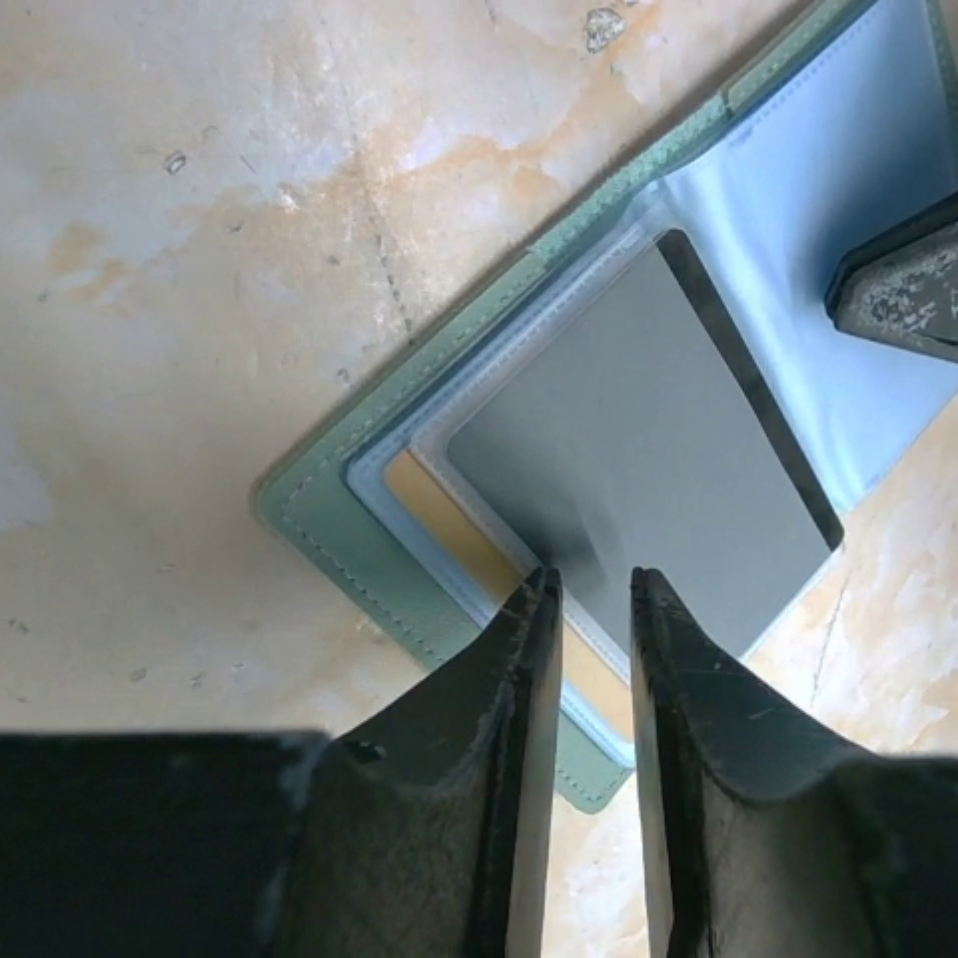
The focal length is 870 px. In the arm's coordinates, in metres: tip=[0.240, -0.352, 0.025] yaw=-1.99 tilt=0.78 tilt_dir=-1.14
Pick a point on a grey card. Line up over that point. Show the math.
Grey card: pixel (629, 454)
Spot straight below the gripper: (544, 558)
Gap right in the picture: about 0.013 m
Gap up in the picture: about 0.021 m
Picture right, in the arm's axes = (cos(yaw), sin(yaw)) = (cos(-1.99), sin(-1.99)) = (-0.407, -0.913)
Picture up, in the arm's axes = (-sin(yaw), cos(yaw)) = (0.913, -0.407)
Move = gap right * picture right + gap up * picture up = 0.013 * (-0.407, -0.913) + 0.021 * (0.913, -0.407) = (0.014, -0.020) m
Target = tip + move = (0.240, -0.352) + (0.014, -0.020) = (0.254, -0.372) m
Length of the move = sqrt(0.014^2 + (-0.020)^2) = 0.024 m
Lined up before the move (within 0.02 m)? 0.024 >= 0.02, so no
